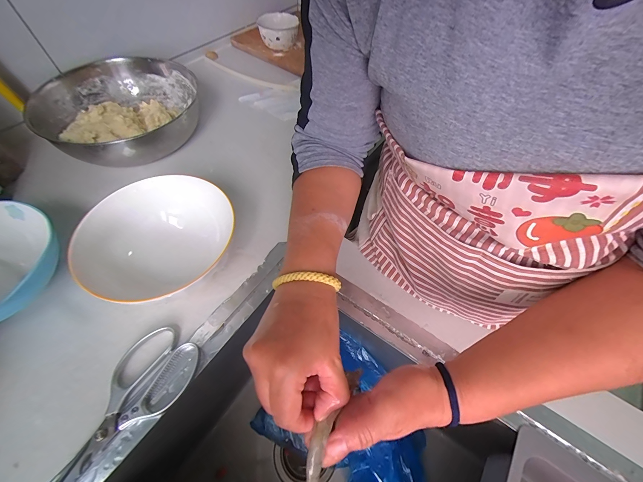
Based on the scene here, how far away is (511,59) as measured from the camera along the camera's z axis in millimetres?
162

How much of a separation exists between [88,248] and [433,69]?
1.439ft

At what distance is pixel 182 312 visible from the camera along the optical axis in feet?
1.298

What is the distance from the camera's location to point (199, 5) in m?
0.786

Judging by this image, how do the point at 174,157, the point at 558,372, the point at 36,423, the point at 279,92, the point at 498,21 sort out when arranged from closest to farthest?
the point at 498,21
the point at 558,372
the point at 36,423
the point at 174,157
the point at 279,92

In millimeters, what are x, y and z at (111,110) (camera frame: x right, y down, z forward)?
(-437, -273, 568)

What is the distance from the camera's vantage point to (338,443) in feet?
0.647

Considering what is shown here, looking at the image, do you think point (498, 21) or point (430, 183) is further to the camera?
point (430, 183)

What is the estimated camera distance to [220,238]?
16.50 inches

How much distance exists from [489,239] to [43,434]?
530 millimetres

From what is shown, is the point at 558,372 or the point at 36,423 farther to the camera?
the point at 36,423

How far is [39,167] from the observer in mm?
533

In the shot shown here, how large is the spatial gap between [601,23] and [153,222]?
0.485 m

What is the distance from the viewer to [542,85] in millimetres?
162

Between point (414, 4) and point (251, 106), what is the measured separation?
1.946 ft

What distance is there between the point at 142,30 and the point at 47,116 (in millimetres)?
345

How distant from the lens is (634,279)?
211 mm

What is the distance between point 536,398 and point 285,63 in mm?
883

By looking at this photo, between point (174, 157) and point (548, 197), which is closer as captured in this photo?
point (548, 197)

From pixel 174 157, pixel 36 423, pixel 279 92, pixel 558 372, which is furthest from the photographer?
pixel 279 92

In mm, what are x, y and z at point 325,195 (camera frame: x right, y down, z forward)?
(5, -50, 298)

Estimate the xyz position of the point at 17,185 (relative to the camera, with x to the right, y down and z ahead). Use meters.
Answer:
(-0.562, -0.103, 0.504)

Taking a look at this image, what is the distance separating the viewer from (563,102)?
6.26 inches
